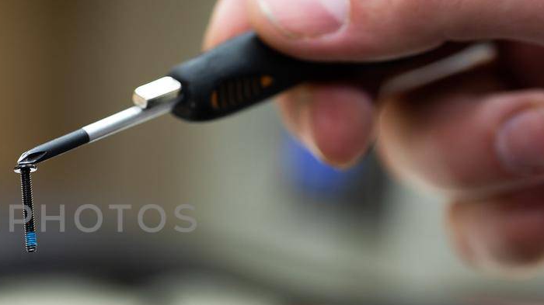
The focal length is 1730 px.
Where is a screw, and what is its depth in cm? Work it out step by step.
Position in the image: (27, 206)
Edge pixels: (25, 166), (31, 251)
Size in the image = √((31 − 25)² + (251 − 166)²) = 85 px
Real size ≈ 1.3 cm
Distance from the camera = focal length × real size ÷ size in the image = 1730 × 1.3 ÷ 85 = 26.5 cm
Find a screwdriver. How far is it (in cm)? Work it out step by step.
Position in the image: (238, 91)
Edge pixels: (19, 158), (489, 43)
Size in the image = √((489 − 19)² + (158 − 43)²) = 484 px
Real size ≈ 8.6 cm
Distance from the camera = focal length × real size ÷ size in the image = 1730 × 8.6 ÷ 484 = 30.7 cm
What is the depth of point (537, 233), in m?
0.400
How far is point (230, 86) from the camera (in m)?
0.308
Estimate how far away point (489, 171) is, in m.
0.379
